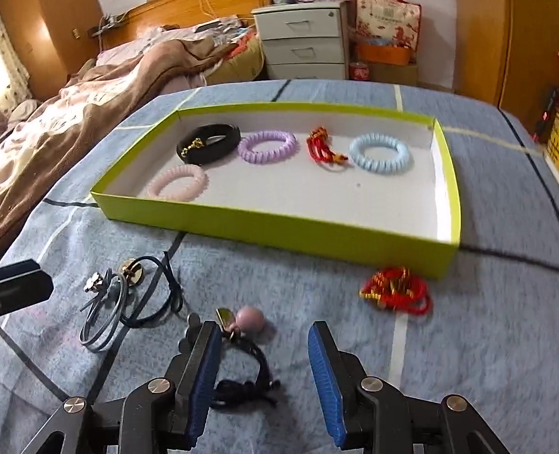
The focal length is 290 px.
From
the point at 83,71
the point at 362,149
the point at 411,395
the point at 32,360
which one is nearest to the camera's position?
the point at 411,395

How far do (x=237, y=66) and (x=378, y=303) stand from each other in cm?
121.7

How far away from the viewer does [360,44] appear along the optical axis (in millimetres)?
1242

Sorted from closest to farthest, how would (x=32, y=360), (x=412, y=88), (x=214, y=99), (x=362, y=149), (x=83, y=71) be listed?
(x=32, y=360), (x=362, y=149), (x=412, y=88), (x=214, y=99), (x=83, y=71)

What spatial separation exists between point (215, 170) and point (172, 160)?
63 mm

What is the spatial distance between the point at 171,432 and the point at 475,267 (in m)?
0.179

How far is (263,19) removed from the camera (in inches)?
41.83

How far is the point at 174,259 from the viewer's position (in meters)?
0.187

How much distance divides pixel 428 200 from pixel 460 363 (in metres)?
0.119

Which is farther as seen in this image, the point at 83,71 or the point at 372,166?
the point at 83,71

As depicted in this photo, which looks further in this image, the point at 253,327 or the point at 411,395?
the point at 253,327

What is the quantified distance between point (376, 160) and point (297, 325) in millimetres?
145

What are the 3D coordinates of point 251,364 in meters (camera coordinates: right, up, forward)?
(-0.014, -0.069, 0.133)

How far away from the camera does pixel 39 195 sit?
0.450m

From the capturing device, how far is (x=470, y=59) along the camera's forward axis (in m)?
0.935

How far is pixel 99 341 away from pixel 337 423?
0.155 meters

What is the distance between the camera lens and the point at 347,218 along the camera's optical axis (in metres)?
0.190

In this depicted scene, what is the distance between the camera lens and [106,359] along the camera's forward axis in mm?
137

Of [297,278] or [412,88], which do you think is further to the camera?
[412,88]

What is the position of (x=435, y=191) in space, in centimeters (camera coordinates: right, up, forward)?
(11.9, 2.9, 19.8)

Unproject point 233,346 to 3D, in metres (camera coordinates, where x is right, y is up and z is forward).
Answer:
(-0.024, -0.062, 0.141)

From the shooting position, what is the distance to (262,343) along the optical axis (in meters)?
0.141

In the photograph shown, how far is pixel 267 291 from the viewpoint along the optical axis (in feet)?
0.529
